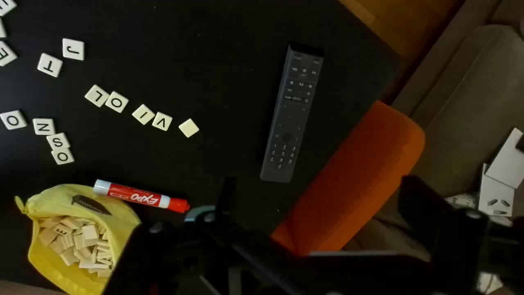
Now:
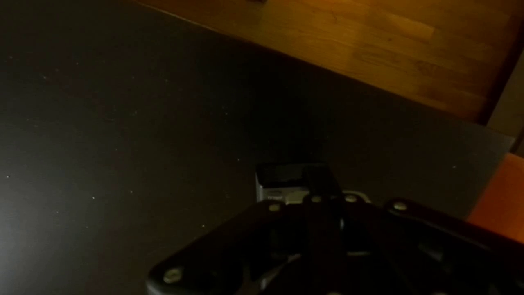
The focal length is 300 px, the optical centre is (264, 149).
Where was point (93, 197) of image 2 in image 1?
[198, 34]
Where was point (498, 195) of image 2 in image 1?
[390, 136]
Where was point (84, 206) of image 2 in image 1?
[191, 38]
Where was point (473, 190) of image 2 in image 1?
[384, 82]
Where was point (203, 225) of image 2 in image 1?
[252, 68]
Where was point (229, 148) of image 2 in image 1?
[280, 26]
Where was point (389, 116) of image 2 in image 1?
[358, 31]
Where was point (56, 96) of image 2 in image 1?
out of view
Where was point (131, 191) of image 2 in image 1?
[220, 37]
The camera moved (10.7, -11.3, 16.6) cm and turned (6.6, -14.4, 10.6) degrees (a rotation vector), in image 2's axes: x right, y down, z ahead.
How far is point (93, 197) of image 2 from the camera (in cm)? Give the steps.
In image 1: (198, 34)
Lens distortion: small
Corrected for the turn = (198, 34) rotated by (-6.6, 14.4, -10.6) degrees = (259, 81)
Disparity in x = 259 − 93 = 166 px
Pixels from centre = 259 − 264 = -5 px
Depth = (focal length × move right − pixels from centre × move ahead) ÷ disparity = (300 × 10.7 − (-5) × 16.6) ÷ 166 = (3210 − (-83)) ÷ 166 = 3293 ÷ 166 = 19.8 cm
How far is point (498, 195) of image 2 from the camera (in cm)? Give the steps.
In image 1: (390, 136)
Lens distortion: small
Corrected for the turn = (390, 136) rotated by (-6.6, 14.4, -10.6) degrees = (488, 137)
Disparity in y = 137 − 195 = -58 px
Pixels from centre = 137 − 149 = -12 px
Depth = (focal length × move down − pixels from centre × move ahead) ÷ disparity = (300 × (-11.3) − (-12) × 16.6) ÷ (-58) = (-3390 − (-199.2)) ÷ (-58) = -3190.8 ÷ (-58) = 55.0 cm
